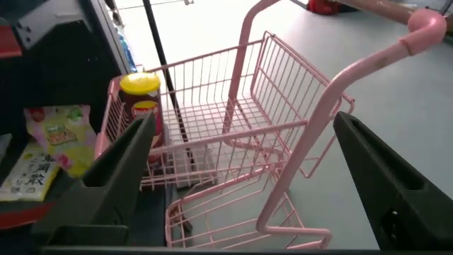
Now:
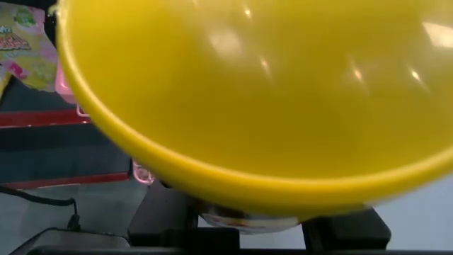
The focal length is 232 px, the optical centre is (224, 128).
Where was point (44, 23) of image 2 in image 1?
[89, 115]
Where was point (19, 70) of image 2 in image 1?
[66, 160]
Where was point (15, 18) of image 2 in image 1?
[67, 116]
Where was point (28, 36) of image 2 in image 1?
[76, 128]
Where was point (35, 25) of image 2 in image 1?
[82, 118]
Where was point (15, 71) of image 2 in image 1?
[63, 162]
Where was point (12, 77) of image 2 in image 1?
[60, 170]
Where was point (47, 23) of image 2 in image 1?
[91, 115]
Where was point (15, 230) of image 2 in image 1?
out of view
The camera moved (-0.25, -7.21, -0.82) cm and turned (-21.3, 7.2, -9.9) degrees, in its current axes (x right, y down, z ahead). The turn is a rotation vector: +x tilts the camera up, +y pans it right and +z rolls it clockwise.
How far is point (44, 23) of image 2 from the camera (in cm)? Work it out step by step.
In image 1: (89, 115)
Lens distortion: small
Without the rotation = (89, 115) rotated by (21.3, -7.2, 9.9) degrees = (39, -16)
Shift in y = -16 - 23 = -39 px
Pixels from centre = -16 - 128 = -144 px
Depth = (focal length * move down - pixels from centre * move ahead) / shift = (232 * (-7.21) - (-144) * (-0.82)) / (-39) = (-1672.72 - 118.08) / (-39) = -1790.8 / (-39) = 45.9 cm
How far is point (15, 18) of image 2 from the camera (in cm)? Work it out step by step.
In image 1: (67, 116)
Lens distortion: small
Without the rotation = (67, 116) rotated by (21.3, -7.2, 9.9) degrees = (9, -21)
Shift in y = -21 - 18 = -39 px
Pixels from centre = -21 - 128 = -149 px
Depth = (focal length * move down - pixels from centre * move ahead) / shift = (232 * (-7.21) - (-149) * (-0.82)) / (-39) = (-1672.72 - 122.18) / (-39) = -1794.9 / (-39) = 46.0 cm
